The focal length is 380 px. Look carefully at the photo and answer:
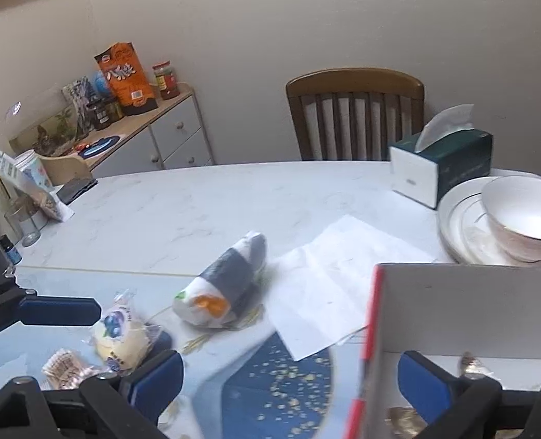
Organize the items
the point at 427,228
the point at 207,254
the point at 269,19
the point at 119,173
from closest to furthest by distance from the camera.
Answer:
the point at 427,228, the point at 207,254, the point at 119,173, the point at 269,19

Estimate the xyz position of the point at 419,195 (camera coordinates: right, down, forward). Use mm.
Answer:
(206, -37, 510)

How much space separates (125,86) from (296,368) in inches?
46.09

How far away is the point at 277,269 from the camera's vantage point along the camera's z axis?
1.489 ft

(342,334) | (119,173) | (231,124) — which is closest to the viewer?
(342,334)

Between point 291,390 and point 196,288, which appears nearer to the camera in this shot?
point 291,390

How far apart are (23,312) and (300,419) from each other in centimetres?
23.3

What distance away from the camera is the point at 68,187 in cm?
86.6

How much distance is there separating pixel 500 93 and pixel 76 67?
4.771 ft

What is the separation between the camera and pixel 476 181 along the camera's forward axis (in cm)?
44.0

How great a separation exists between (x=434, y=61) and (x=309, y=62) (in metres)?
0.403

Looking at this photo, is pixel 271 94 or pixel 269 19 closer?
pixel 269 19

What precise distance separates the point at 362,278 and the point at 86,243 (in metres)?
0.483

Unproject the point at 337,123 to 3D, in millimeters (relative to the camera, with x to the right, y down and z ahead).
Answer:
(223, -332, 1276)

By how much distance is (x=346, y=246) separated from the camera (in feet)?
1.529

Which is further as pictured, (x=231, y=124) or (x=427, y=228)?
(x=231, y=124)

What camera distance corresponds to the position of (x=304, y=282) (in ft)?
1.405

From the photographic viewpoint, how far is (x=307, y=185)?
624 mm

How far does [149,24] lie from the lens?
1.250m

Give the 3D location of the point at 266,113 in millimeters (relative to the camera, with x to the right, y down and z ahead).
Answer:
(-16, -382, 1348)

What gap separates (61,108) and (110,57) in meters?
0.232

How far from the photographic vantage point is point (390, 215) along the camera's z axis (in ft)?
1.667

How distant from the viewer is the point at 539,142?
1068mm
